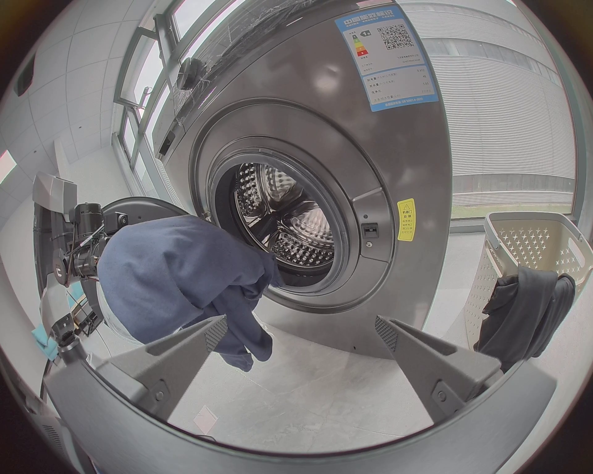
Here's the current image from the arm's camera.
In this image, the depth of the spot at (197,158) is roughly 278 mm.
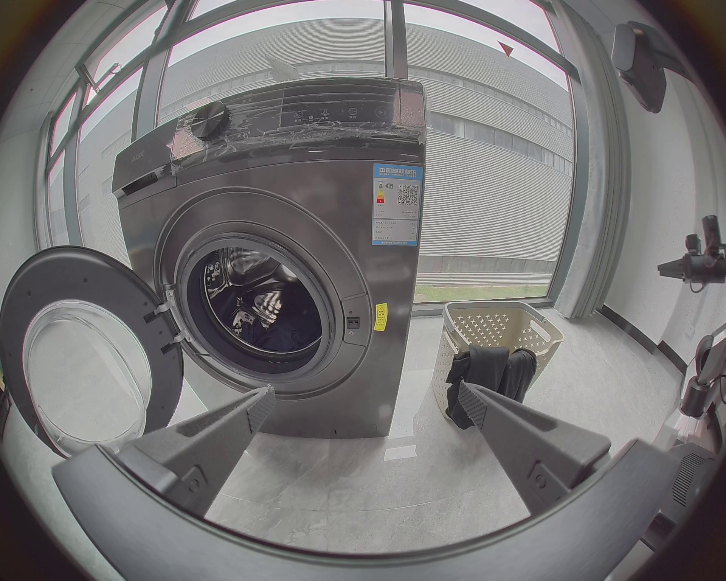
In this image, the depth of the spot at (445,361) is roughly 589 mm.
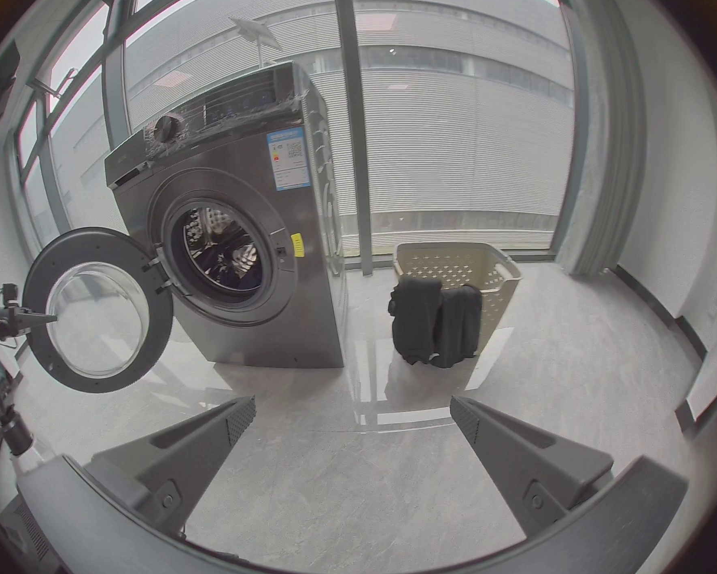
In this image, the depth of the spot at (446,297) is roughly 521 mm.
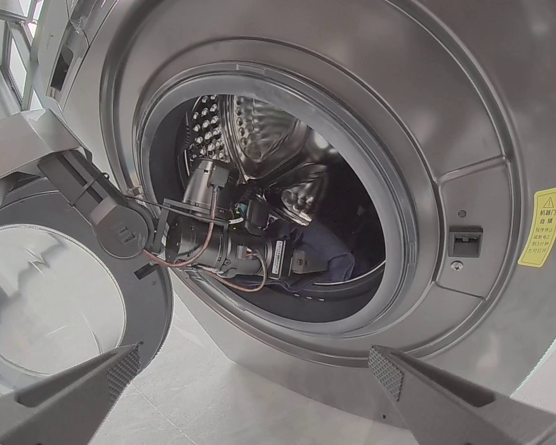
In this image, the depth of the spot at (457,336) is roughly 183 mm.
